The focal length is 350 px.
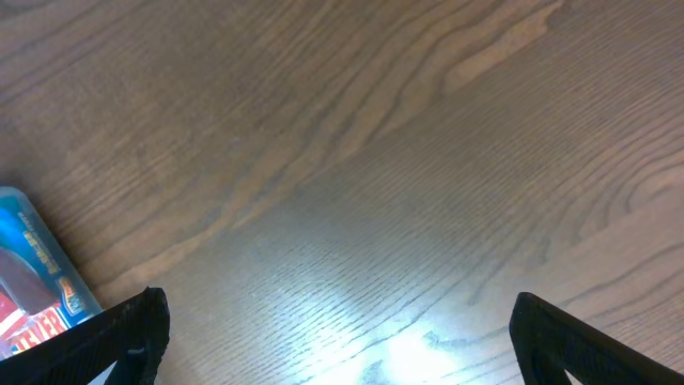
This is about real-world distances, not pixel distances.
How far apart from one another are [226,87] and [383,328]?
260 millimetres

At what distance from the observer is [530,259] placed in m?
0.316

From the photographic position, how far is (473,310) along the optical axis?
323 millimetres

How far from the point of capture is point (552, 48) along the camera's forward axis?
0.290m

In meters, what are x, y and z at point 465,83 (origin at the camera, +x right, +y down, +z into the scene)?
(0.108, -0.091, 0.294)

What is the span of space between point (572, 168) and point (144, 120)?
376mm

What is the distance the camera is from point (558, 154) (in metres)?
0.303

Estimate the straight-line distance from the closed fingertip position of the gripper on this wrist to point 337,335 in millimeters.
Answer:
253

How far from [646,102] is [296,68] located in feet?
0.991

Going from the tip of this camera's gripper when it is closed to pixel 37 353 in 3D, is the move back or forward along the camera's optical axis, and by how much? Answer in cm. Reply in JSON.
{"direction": "back", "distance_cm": 3.5}

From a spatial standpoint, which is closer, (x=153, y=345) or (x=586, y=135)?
(x=153, y=345)

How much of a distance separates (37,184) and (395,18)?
344 millimetres

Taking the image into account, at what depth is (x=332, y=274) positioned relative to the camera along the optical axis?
0.318 metres

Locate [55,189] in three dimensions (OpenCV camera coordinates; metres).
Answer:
(-0.253, -0.001, 0.305)

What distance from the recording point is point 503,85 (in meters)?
0.294

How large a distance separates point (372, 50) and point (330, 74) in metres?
0.040

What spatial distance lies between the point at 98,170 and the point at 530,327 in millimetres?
342

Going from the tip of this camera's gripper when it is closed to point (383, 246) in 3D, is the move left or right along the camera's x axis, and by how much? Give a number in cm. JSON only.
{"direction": "right", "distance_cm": 4.0}

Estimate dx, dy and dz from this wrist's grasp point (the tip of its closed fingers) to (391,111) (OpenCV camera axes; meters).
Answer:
(0.045, -0.103, 0.202)

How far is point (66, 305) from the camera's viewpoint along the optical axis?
0.954 feet

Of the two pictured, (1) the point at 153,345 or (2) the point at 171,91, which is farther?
(2) the point at 171,91

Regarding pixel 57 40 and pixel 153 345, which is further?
pixel 57 40

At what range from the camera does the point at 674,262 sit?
1.040ft

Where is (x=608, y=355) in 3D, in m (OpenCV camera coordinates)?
(0.050, 0.030, 0.063)

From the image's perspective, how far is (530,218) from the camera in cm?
31.1
